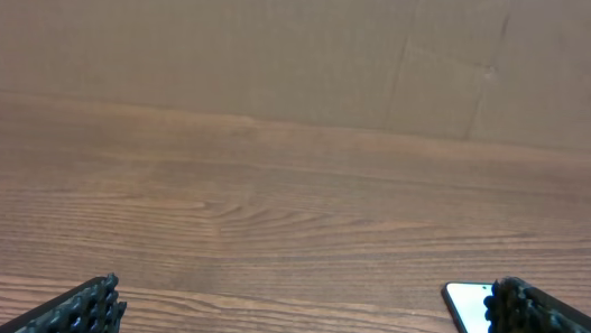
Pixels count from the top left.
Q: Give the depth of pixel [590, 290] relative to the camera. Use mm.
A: 346 mm
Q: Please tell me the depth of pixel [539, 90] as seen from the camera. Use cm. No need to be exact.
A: 60 cm
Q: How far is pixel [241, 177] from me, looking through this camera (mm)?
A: 453 mm
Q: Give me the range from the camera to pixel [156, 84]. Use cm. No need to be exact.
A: 60 cm
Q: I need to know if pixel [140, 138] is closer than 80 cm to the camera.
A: Yes
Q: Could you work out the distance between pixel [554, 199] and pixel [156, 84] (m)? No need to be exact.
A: 0.62 m
